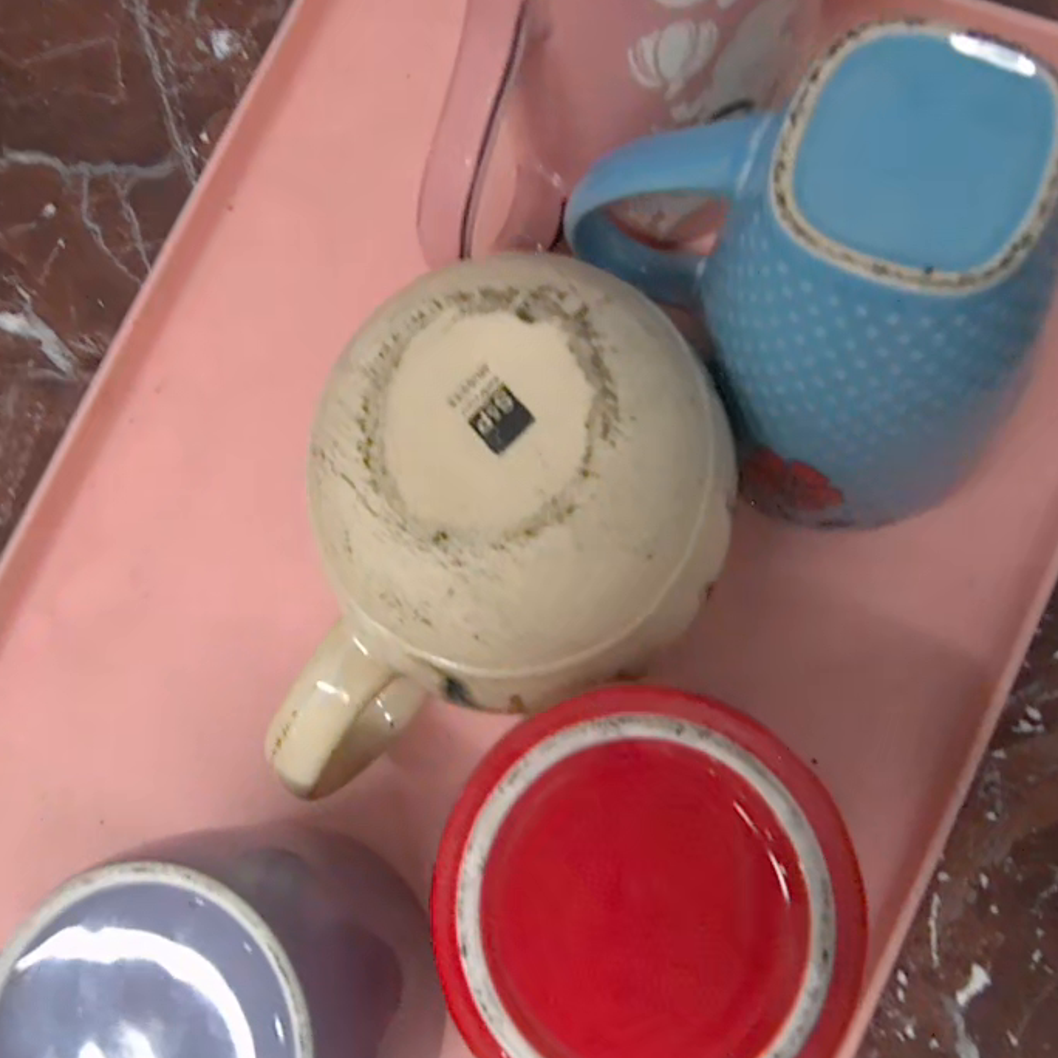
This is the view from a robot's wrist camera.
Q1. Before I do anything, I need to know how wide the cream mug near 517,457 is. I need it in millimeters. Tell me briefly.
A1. Probably around 90 millimetres.

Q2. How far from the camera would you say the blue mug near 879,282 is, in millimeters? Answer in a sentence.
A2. I'd say 190 millimetres.

